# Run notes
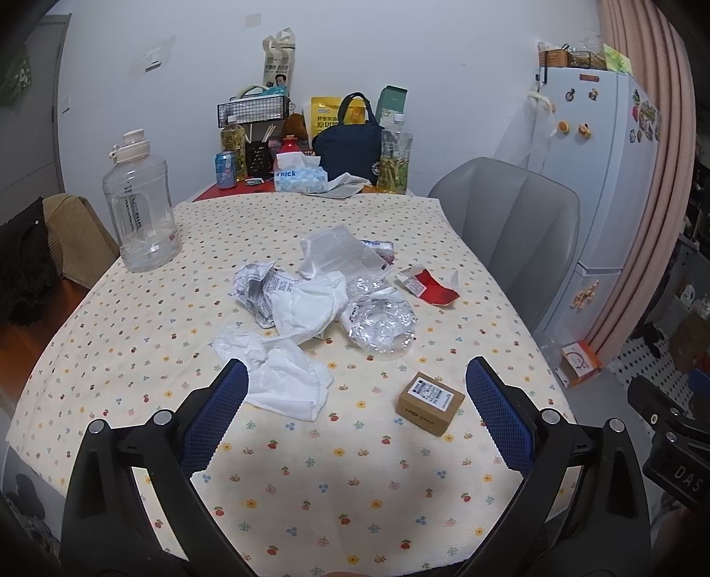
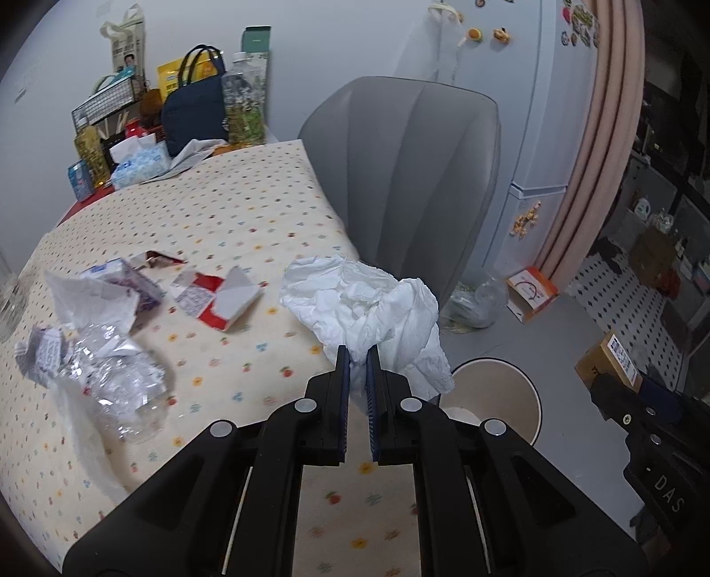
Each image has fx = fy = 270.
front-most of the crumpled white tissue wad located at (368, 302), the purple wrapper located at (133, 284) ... The crumpled white tissue wad.
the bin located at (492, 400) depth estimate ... 585mm.
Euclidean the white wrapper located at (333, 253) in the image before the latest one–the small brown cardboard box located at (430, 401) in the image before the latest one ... 183mm.
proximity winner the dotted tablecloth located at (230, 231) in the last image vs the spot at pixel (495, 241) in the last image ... The dotted tablecloth located at (230, 231) in the last image.
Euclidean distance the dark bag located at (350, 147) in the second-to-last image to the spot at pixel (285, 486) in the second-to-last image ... 787mm.
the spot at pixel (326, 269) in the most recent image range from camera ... 138mm.
